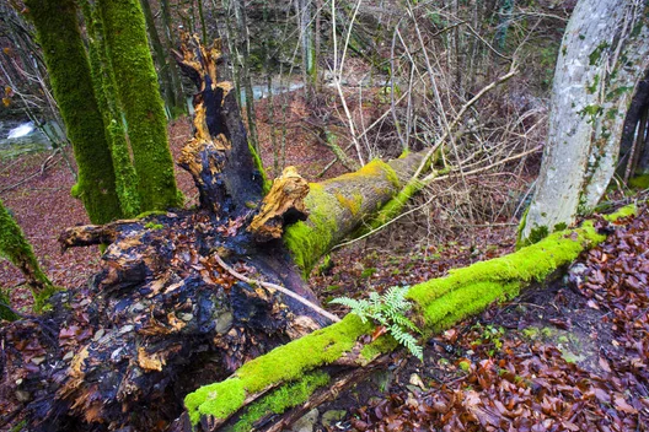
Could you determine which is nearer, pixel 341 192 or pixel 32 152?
pixel 341 192

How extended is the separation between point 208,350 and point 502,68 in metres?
11.0

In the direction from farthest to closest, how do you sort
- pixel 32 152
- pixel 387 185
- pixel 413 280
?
pixel 32 152 > pixel 387 185 > pixel 413 280

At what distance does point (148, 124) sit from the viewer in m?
4.21

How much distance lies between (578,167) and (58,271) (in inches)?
477

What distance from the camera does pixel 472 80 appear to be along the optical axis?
29.7 ft

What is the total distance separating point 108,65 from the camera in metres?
4.14

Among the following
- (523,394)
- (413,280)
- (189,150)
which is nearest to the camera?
(523,394)

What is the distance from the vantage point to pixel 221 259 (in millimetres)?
3606

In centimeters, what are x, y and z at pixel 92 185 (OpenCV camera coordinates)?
(-332, -44, 493)

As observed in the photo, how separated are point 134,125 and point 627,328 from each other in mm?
5799

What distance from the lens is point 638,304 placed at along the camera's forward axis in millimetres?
3376

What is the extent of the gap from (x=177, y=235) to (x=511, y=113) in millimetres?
9168

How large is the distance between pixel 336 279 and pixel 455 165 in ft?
13.5

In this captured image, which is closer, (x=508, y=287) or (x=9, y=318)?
(x=508, y=287)

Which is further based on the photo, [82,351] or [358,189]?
[358,189]

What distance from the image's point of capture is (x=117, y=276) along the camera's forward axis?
3234 millimetres

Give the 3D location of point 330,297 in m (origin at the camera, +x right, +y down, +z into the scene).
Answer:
(0.10, 1.27, 5.27)

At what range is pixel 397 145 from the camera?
382 inches

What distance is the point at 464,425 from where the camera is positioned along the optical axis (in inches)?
92.8

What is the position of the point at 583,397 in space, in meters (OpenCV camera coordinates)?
(1.98, 1.38, 2.54)

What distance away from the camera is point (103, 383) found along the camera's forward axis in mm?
2733

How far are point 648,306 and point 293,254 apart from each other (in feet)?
12.4
